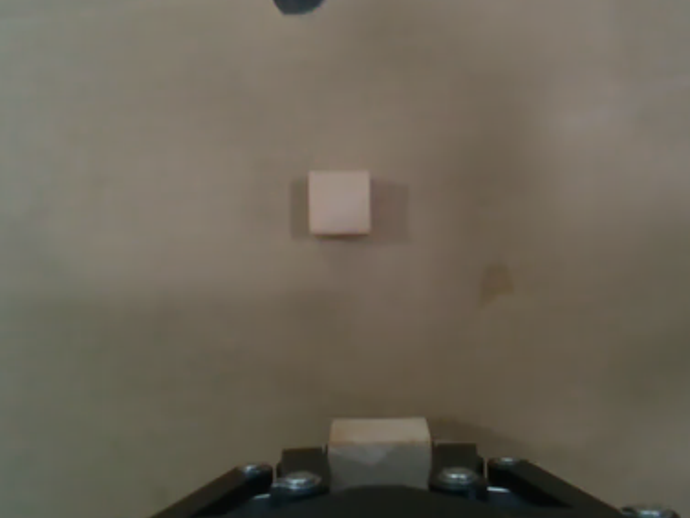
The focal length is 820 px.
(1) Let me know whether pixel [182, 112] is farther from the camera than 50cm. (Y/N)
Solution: N
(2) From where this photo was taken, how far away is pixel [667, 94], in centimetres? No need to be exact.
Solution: Approximately 28cm.
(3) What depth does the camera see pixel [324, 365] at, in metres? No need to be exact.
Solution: 0.28m from the camera.
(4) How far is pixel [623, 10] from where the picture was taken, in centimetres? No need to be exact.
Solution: 28cm, roughly.
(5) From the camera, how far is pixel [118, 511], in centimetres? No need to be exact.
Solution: Maybe 29cm.
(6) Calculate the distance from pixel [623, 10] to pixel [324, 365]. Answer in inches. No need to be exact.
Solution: 6in or so.
